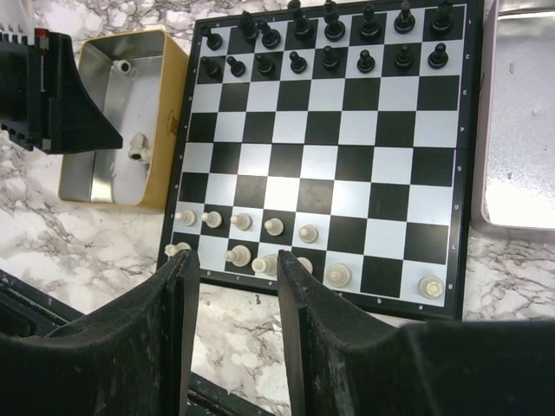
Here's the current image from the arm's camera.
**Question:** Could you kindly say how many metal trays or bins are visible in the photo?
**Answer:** Two

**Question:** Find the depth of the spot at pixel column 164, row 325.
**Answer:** About 0.088 m.

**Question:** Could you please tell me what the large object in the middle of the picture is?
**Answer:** It is a chessboard with black and white pieces on it.

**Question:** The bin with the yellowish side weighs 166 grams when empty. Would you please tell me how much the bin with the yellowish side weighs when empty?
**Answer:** 166 grams

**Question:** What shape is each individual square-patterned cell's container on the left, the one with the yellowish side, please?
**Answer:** Rectangular

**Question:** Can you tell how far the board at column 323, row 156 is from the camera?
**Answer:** About 0.346 m.

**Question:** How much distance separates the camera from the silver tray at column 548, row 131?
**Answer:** About 0.311 m.

